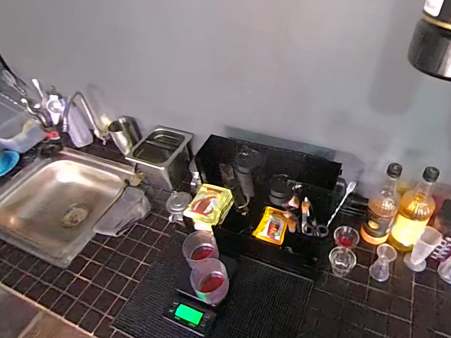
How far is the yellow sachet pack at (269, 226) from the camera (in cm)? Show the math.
Edges: (276, 208), (266, 242)
Physical size ~ 9.3 cm
Apparent size = sqrt((276 - 266)**2 + (242 - 208)**2) = 35 px
Focal length ~ 310 px
Depth = focal length * physical size / apparent size = 310 * 9.3 / 35 = 82.4 cm
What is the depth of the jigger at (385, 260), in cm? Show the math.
Edges: (390, 244), (376, 280)
Physical size ~ 9.6 cm
Apparent size = sqrt((390 - 376)**2 + (280 - 244)**2) = 39 px
Depth = focal length * physical size / apparent size = 310 * 9.6 / 39 = 76.3 cm
